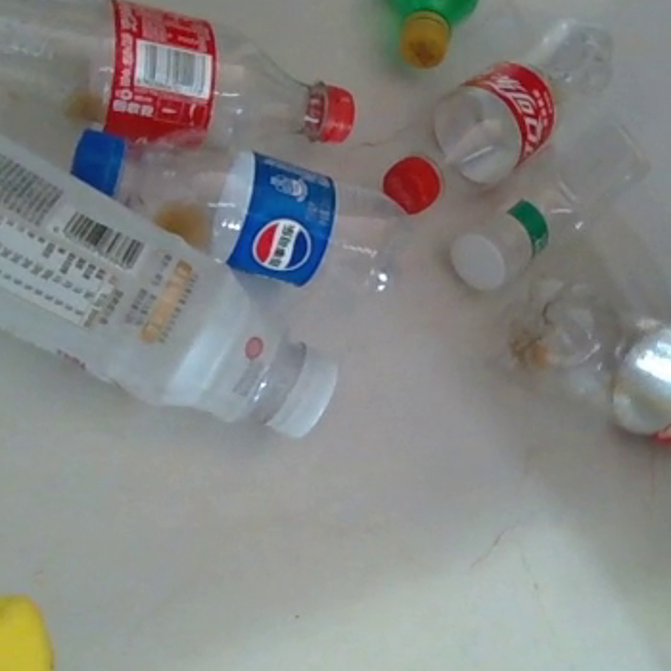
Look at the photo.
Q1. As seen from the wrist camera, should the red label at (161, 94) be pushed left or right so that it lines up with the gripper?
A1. right

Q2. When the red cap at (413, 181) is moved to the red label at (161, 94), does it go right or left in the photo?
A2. left

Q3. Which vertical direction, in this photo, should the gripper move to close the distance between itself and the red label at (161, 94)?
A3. up

